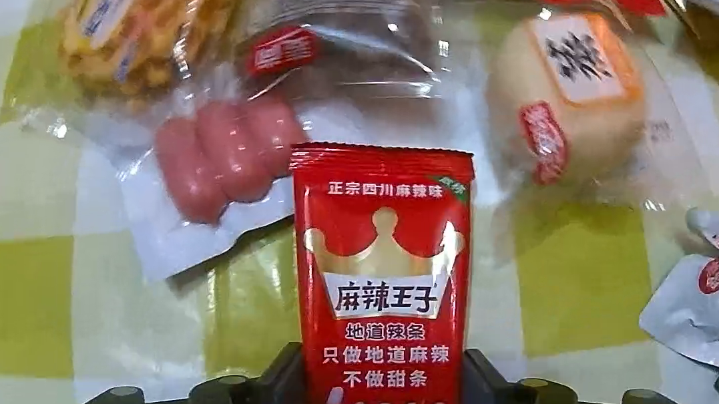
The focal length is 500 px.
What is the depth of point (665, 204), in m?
0.173
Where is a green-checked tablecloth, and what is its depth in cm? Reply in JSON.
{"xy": [21, 296], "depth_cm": 15.7}
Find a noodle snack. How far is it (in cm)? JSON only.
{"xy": [148, 9], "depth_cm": 15.0}
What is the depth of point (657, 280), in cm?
16.7
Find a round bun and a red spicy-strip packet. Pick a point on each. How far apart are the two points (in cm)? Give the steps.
Round bun: at (569, 95), depth ≈ 13.7 cm
Red spicy-strip packet: at (385, 262), depth ≈ 13.9 cm
Difference in the image plane ≈ 7.3 cm
Depth difference = 13.9 − 13.7 = 0.2 cm
Total distance = √(difference in the image plane² + depth difference²) = √(7.3² + 0.2²) = 7.3 cm
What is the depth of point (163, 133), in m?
0.157
